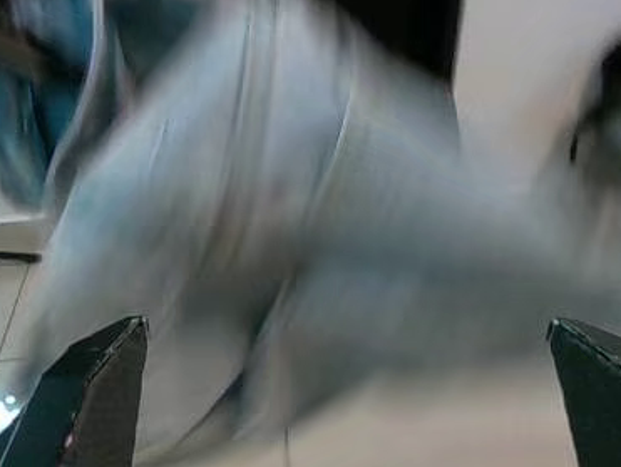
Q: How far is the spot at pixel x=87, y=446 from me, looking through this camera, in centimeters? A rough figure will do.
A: Roughly 8 centimeters.
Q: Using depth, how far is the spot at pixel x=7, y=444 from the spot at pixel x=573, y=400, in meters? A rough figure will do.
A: Roughly 0.08 meters.
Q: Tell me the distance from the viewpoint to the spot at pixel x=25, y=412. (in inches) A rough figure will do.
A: Roughly 3 inches.
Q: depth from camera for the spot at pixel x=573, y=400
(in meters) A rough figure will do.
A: Roughly 0.11 meters.
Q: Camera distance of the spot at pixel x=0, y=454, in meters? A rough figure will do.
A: Roughly 0.07 meters.
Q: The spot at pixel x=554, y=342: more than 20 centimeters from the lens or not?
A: Nope.
